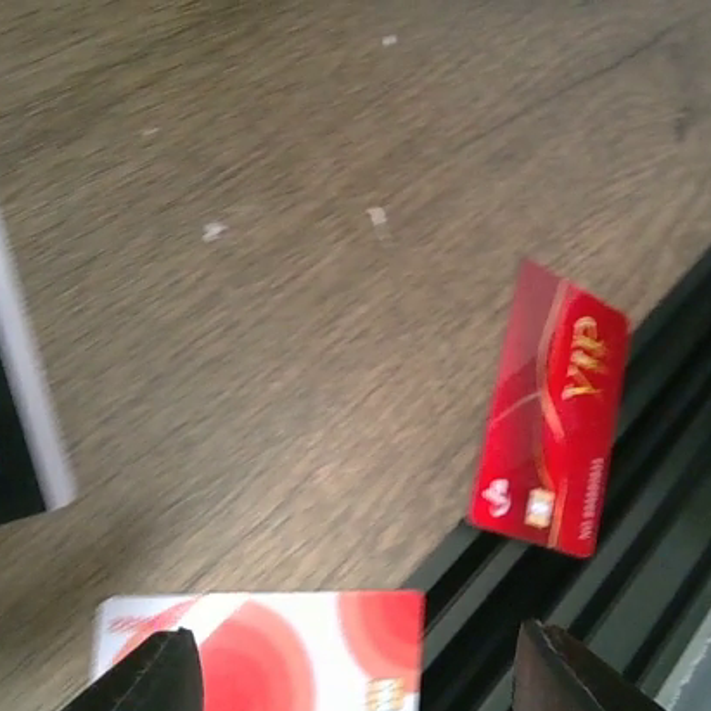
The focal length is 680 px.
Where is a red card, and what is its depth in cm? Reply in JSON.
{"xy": [542, 480], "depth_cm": 21.2}
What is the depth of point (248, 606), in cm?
16.2
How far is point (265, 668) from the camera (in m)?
0.16
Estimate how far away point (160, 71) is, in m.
0.16
